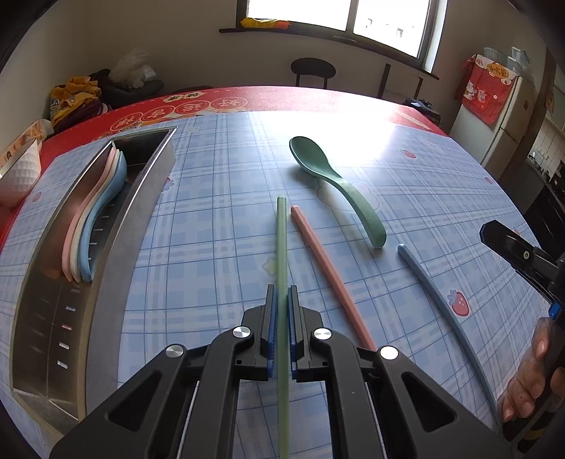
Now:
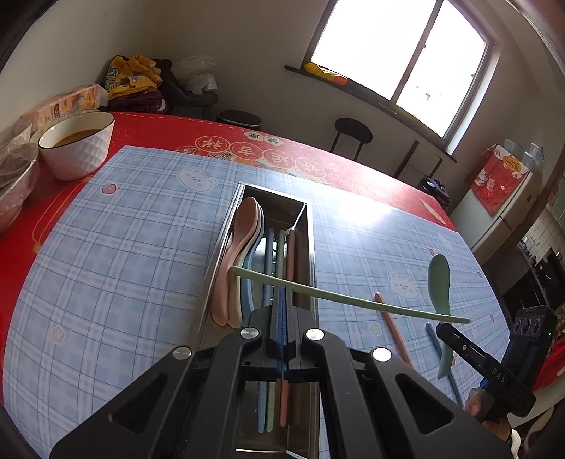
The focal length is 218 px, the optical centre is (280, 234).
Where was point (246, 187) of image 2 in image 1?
[115, 142]
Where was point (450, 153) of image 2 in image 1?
[429, 70]
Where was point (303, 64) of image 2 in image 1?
[238, 21]
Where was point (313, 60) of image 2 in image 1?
[247, 15]
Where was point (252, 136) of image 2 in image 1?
[171, 99]
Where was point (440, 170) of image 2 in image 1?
[423, 89]
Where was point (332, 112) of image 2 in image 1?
[284, 57]
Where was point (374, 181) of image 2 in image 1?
[319, 98]
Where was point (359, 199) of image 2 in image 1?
[288, 114]
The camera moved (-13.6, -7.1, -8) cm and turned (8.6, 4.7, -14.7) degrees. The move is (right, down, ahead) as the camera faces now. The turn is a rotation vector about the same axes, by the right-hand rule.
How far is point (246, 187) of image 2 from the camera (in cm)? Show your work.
Same point in image 1: (115, 142)
Lens distortion: too large to triangulate
Depth by eye ≈ 26.6 cm
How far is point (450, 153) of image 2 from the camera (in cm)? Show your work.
Same point in image 1: (429, 70)
Lens distortion: too large to triangulate
Depth by eye ≈ 132.7 cm
